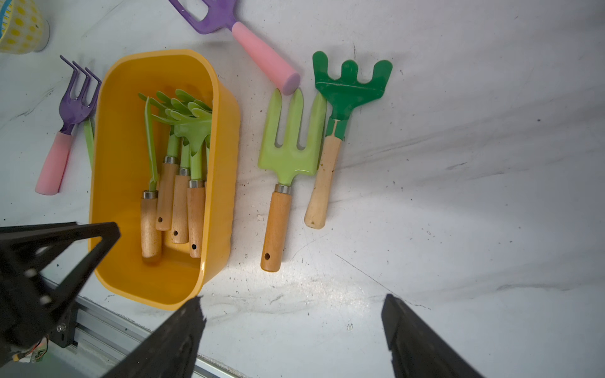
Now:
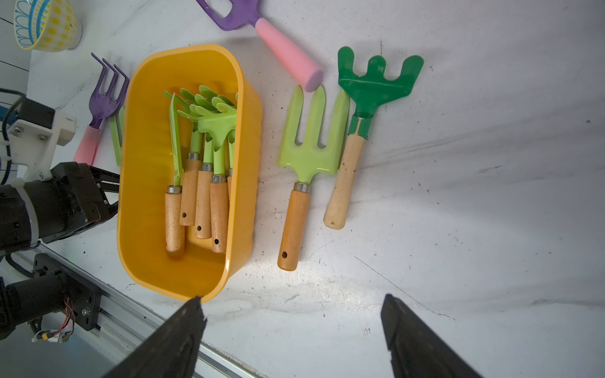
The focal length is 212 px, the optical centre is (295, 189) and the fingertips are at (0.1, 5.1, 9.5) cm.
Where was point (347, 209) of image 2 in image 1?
[327, 209]
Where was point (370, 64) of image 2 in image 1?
[343, 68]
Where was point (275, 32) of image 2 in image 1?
[252, 36]
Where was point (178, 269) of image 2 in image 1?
[154, 276]
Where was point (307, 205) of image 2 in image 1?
[288, 206]
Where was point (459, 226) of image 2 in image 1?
[431, 220]
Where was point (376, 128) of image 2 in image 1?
[352, 129]
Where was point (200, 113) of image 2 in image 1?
[175, 117]
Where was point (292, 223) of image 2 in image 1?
[274, 224]
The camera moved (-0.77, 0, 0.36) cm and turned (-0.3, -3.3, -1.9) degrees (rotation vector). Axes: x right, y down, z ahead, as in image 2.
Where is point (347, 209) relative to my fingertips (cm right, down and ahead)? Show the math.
In image 1: (327, 209)
Lens distortion: small
Without the rotation = (327, 209) rotated by (0.3, 3.3, 1.9) degrees = (339, 209)
Parallax in x = 339 − 347 = -8 px, too small to triangulate
Estimated depth ≈ 20.8 cm
Right of the camera = (x − centre x) × depth ÷ focal length = (347 − 295) × 20.8 ÷ 212 = 5.1 cm
Down from the camera = (y − centre y) × depth ÷ focal length = (209 − 189) × 20.8 ÷ 212 = 2.0 cm
From the fingertips = (right, down, depth) − fingertips = (5.1, 2.0, 20.8) − (0.1, 5.1, 9.5) = (5.0, -3.1, 11.3) cm
Would closing now pinch that exact spot? no
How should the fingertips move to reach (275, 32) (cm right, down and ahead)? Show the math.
In image 1: (252, 36)
Lens distortion: small
Without the rotation = (252, 36) rotated by (0.3, 3.3, 1.9) degrees = (270, 35)
Parallax in x = 270 − 275 = -5 px, too small to triangulate
Estimated depth ≈ 23.8 cm
Right of the camera ≈ -2.2 cm
Down from the camera ≈ -16.4 cm
From the fingertips = (right, down, depth) − fingertips = (-2.2, -16.4, 23.8) − (0.1, 5.1, 9.5) = (-2.3, -21.5, 14.3) cm
Would closing now pinch that exact spot? no
